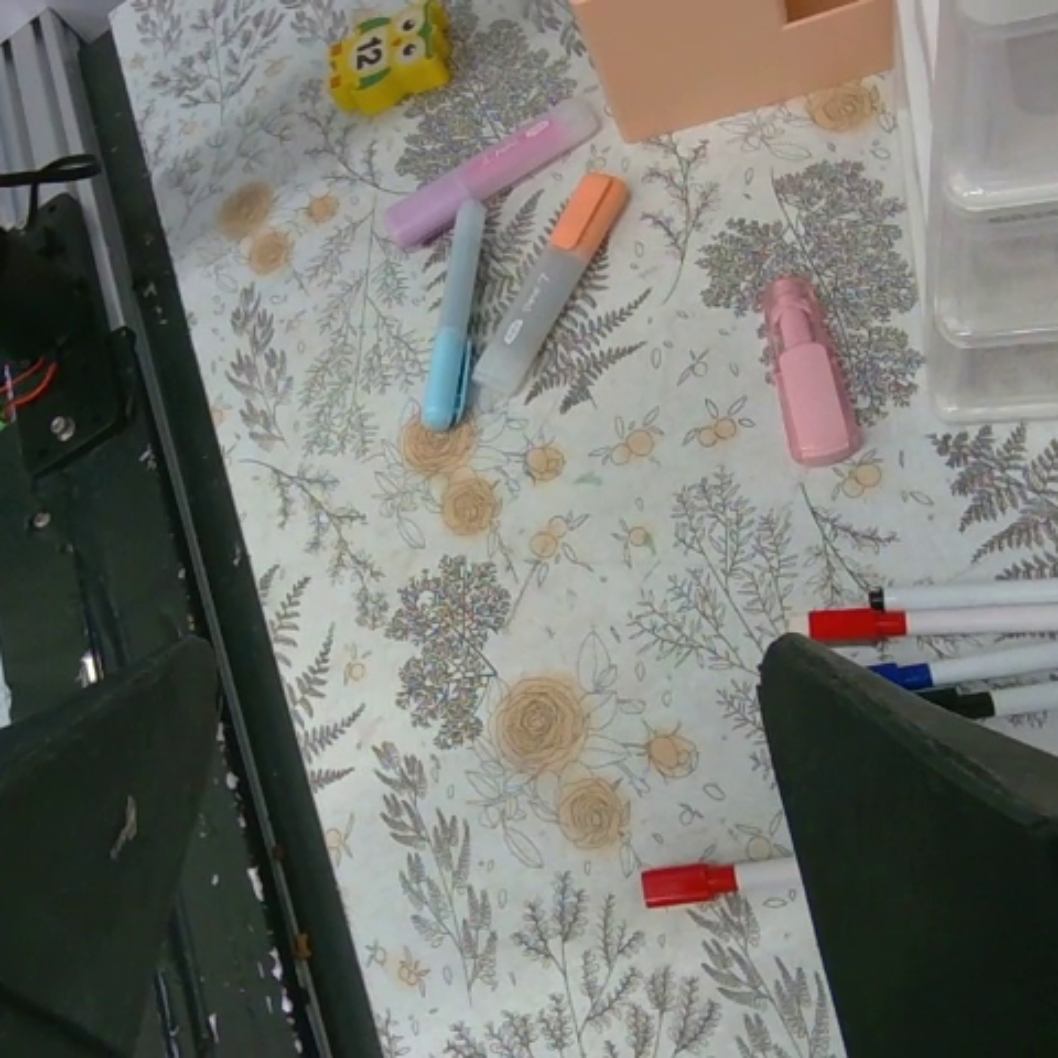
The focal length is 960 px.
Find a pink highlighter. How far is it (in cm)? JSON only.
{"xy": [812, 395], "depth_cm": 38.0}
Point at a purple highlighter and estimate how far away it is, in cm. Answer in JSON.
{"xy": [417, 219], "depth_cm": 48.7}
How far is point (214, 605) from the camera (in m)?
0.48
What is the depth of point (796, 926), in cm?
33.3
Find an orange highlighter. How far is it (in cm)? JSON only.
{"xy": [598, 199], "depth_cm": 44.6}
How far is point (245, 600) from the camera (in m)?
0.48
